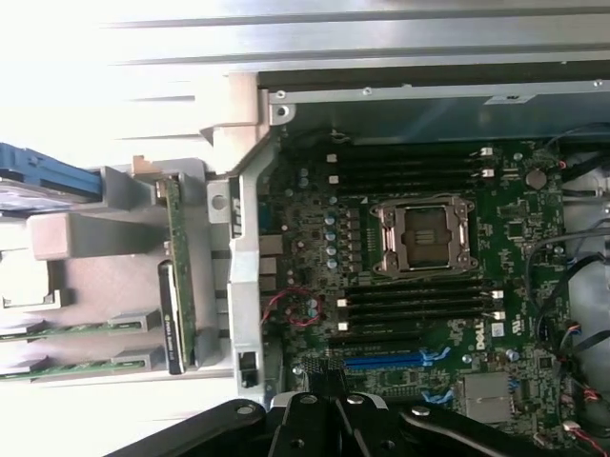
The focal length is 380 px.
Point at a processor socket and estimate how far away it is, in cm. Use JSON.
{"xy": [424, 230], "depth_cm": 36.2}
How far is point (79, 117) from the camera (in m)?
0.378
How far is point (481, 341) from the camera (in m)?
0.365
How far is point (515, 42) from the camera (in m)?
0.392
